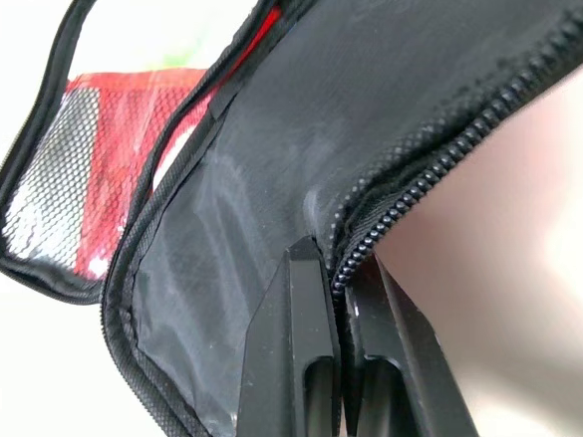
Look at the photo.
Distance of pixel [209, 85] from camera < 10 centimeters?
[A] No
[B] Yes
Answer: [A]
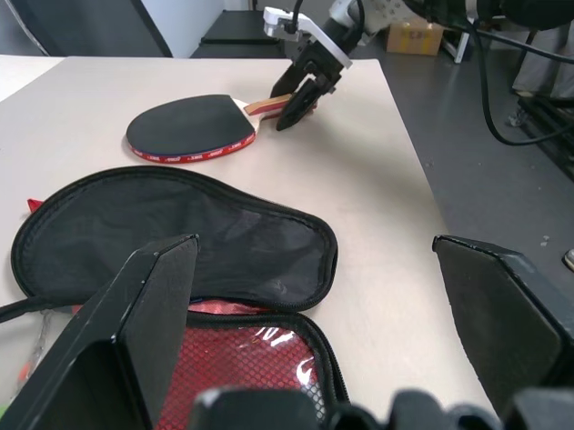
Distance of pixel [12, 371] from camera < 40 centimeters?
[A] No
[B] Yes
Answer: [B]
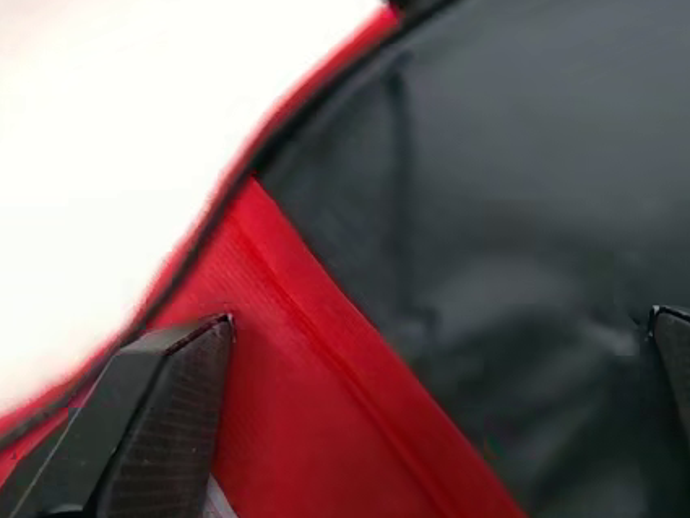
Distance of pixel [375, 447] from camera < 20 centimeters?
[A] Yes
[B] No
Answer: [A]
